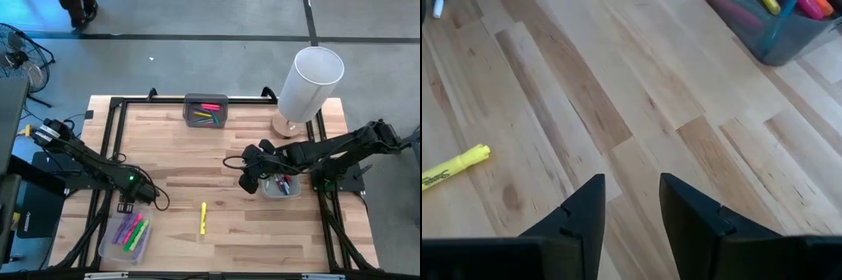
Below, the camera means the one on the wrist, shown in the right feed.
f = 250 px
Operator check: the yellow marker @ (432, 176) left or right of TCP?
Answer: Left
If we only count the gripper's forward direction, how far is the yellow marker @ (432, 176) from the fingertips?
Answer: 14.4 cm
